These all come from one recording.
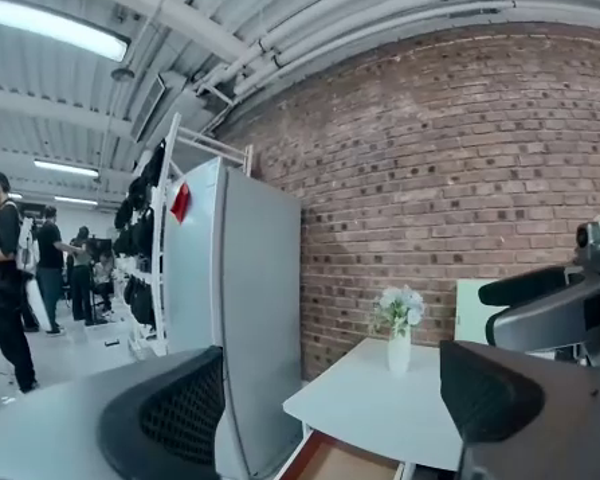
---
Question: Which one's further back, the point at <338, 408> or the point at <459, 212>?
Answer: The point at <459, 212>.

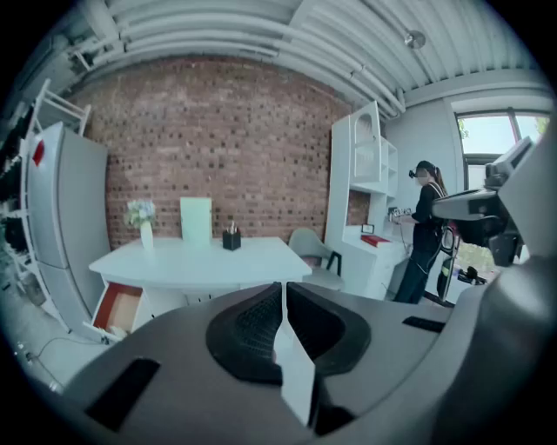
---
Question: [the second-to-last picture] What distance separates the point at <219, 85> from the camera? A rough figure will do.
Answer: 1424mm.

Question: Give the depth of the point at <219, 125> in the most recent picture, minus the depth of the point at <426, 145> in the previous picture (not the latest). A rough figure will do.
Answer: 140mm.

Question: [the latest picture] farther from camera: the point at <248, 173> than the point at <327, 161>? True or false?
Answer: False.

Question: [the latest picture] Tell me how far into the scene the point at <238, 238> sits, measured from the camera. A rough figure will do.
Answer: 881mm.

